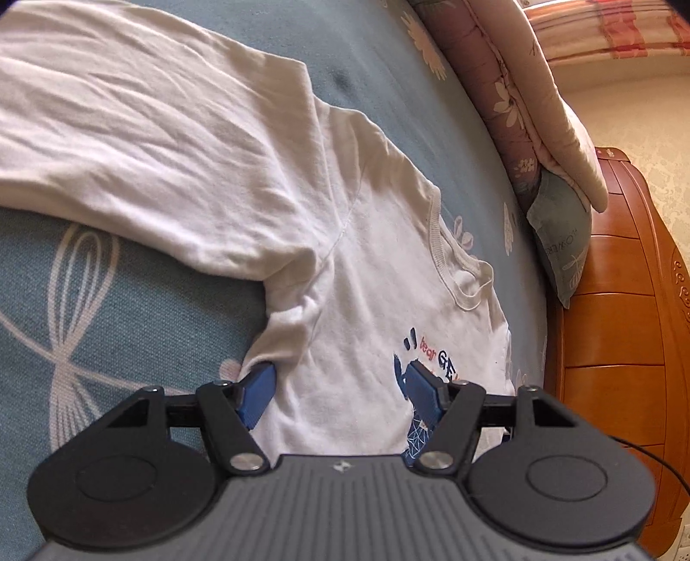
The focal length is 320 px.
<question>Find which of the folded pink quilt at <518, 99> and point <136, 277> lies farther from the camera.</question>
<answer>That would be the folded pink quilt at <518, 99>.</answer>
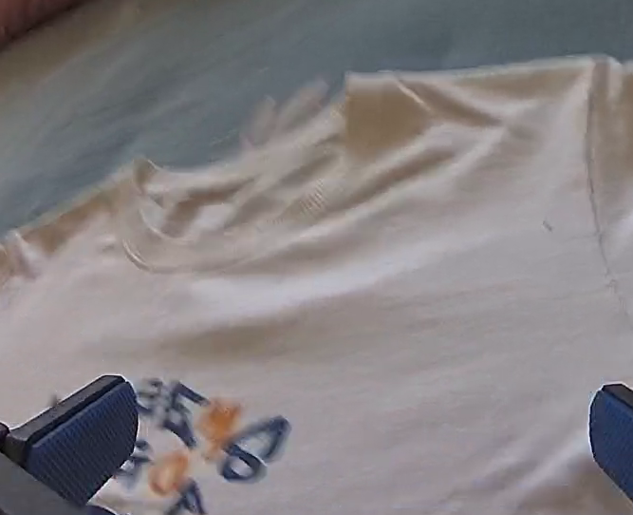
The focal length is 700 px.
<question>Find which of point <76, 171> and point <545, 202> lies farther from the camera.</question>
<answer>That would be point <76, 171>.</answer>
